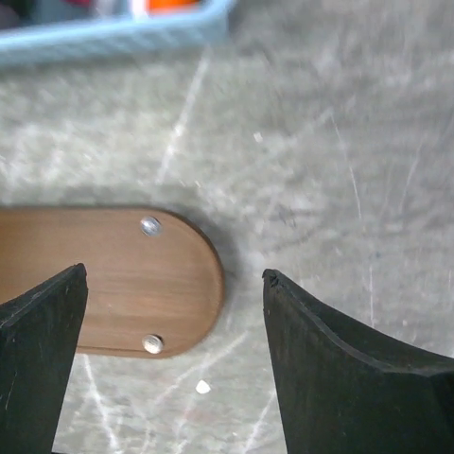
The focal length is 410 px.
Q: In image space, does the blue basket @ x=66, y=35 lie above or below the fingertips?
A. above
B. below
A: A
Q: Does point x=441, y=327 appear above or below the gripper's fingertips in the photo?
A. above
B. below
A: B
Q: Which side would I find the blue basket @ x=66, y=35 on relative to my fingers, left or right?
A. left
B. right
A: A
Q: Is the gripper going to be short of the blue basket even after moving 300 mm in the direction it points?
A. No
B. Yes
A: A
